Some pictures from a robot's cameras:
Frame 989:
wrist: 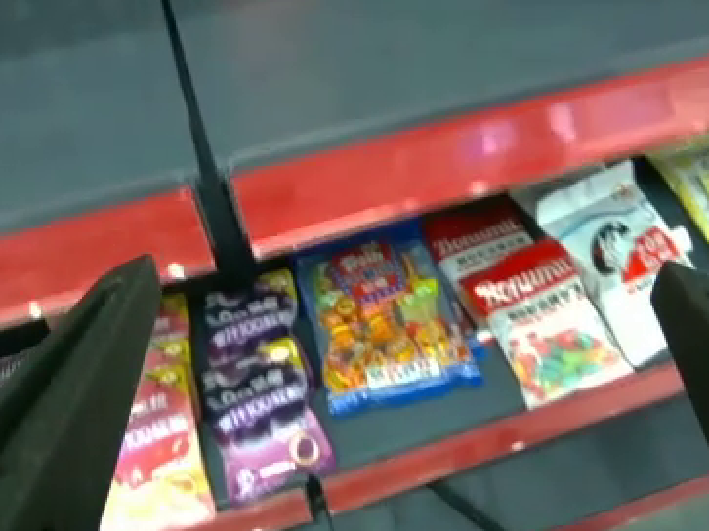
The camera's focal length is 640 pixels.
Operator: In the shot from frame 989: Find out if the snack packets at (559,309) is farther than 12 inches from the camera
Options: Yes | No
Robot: Yes
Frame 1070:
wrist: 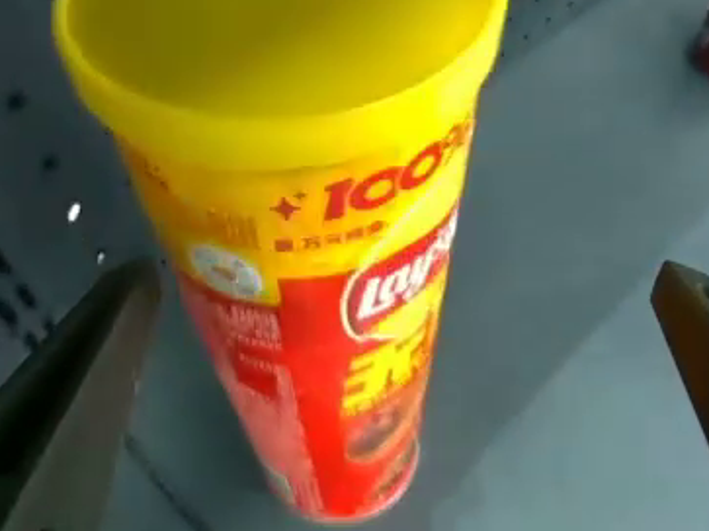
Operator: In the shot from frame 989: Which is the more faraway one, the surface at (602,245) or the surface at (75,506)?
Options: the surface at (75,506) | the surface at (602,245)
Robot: the surface at (602,245)
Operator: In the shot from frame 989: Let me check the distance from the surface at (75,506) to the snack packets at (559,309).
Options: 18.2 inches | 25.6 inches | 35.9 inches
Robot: 25.6 inches
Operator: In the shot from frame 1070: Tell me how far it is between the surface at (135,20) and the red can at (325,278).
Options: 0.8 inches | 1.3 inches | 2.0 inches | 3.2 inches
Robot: 2.0 inches
